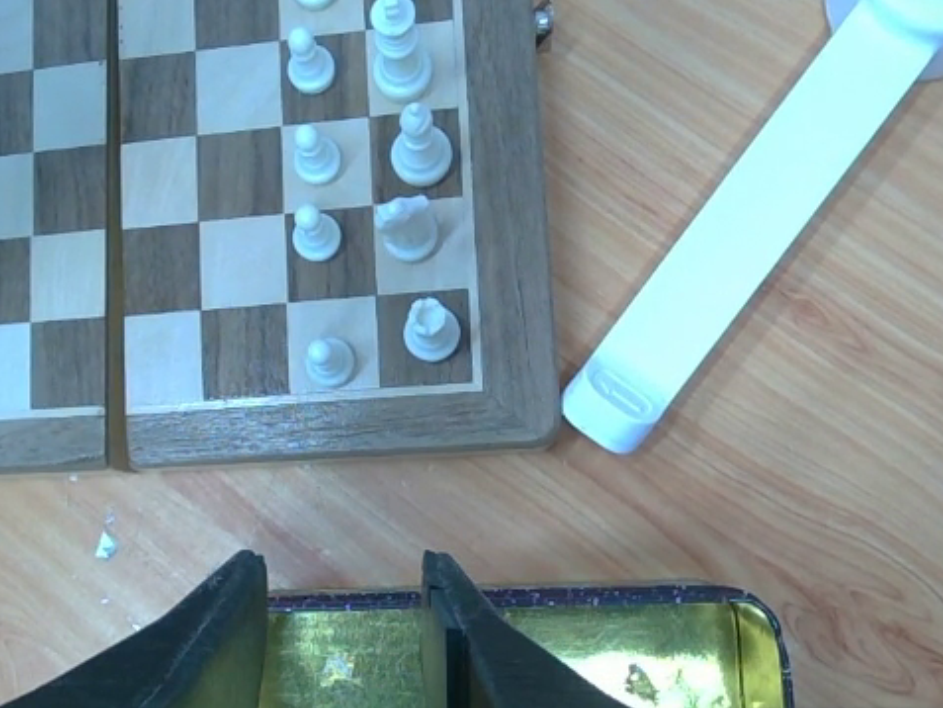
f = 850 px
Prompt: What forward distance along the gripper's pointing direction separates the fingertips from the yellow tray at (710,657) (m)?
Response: 0.048m

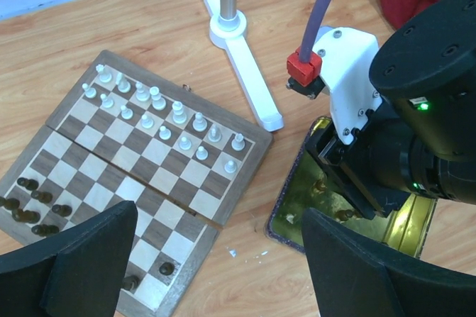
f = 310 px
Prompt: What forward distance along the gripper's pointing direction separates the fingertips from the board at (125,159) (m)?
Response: 0.194m

